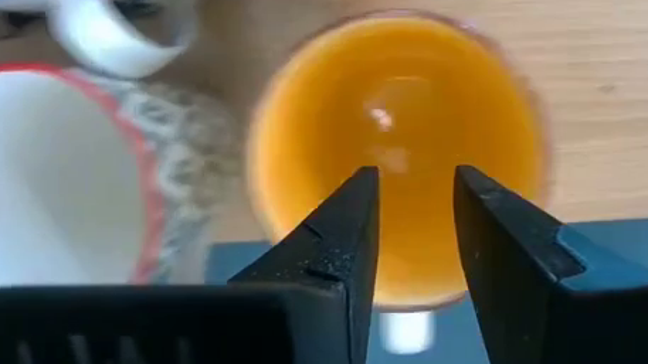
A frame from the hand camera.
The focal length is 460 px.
Query: In gripper-forward terms, how far away is the red-rimmed mug @ (23, 179) from the tips?
Options: 7 centimetres | 2 centimetres | 4 centimetres
Result: 4 centimetres
Query: Is it a move to the right to line the TCP up with the red-rimmed mug @ (23, 179)?
Options: No | Yes
Result: No
Query: Sighting down the gripper, is the orange mug @ (400, 143) within 4 centimetres of that line?
Options: Yes | No
Result: Yes
Query: How far is the orange mug @ (400, 143) in front of your fingers, counting only the gripper's forward direction?
Options: 4 centimetres | 8 centimetres
Result: 8 centimetres
